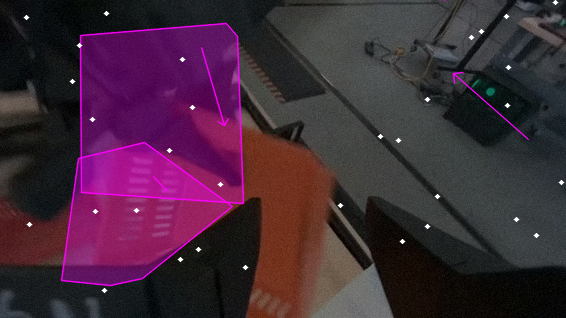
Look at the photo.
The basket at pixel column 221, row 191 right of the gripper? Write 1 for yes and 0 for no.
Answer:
0
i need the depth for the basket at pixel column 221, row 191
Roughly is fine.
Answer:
Roughly 227 mm.
